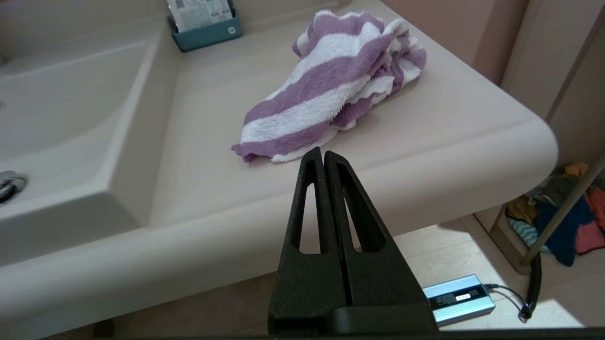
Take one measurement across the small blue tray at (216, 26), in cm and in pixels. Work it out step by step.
Actual size ≈ 11.4 cm
Edge pixels: (178, 45), (238, 17)
Size in the image = sqrt((238 - 178)^2 + (45 - 17)^2) = 66 px
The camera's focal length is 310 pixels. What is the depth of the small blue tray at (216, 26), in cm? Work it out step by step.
Depth = focal length * actual size / size in the image = 310 * 11.4 / 66 = 53.5 cm
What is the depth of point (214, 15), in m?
0.496
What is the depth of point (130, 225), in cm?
27.2
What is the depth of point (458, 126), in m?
0.301
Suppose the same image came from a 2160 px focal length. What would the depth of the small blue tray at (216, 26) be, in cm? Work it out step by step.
Depth = focal length * actual size / size in the image = 2160 * 11.4 / 66 = 373.1 cm
